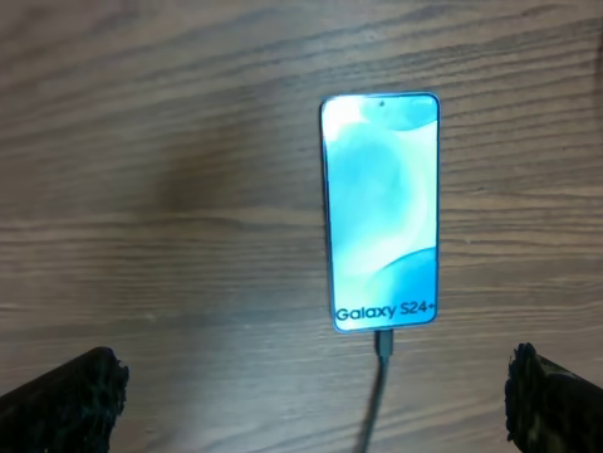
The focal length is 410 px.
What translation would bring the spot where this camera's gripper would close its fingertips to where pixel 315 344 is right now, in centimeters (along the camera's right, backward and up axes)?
(0.7, -19.9, -5.1)

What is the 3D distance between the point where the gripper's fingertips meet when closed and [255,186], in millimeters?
183

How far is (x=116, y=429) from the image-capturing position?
0.298 m

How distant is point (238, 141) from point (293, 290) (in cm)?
10.6

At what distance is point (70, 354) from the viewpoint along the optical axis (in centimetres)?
28.3

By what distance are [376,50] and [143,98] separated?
144 mm

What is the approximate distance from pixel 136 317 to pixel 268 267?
0.312 ft

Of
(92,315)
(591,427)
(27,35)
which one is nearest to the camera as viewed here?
(591,427)

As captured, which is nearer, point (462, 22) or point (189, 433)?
point (462, 22)

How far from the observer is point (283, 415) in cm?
30.6

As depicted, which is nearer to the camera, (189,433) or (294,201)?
(294,201)

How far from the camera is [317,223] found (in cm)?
27.4

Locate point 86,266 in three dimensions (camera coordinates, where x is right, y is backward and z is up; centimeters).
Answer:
(-13.9, -26.9, -2.6)

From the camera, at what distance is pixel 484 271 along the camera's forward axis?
29.1 centimetres

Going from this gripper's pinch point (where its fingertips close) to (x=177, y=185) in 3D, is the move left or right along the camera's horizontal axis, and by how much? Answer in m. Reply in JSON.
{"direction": "left", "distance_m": 0.081}

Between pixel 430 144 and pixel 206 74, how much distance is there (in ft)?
0.475

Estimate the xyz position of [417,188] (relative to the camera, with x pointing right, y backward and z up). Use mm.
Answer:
(76, -264, 25)

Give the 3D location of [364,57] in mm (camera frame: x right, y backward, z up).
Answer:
(40, -251, 105)

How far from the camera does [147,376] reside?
290 millimetres

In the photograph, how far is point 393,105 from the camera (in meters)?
0.251

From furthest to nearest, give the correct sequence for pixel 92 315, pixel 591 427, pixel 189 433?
pixel 189 433 → pixel 92 315 → pixel 591 427

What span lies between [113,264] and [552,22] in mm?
324

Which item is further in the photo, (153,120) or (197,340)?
(197,340)

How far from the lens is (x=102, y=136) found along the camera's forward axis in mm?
252

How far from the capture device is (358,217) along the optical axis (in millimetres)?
266

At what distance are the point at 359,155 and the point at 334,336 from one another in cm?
13.0

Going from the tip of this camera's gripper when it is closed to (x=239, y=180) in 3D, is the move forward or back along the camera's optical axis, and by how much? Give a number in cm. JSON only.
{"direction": "forward", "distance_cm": 16.8}
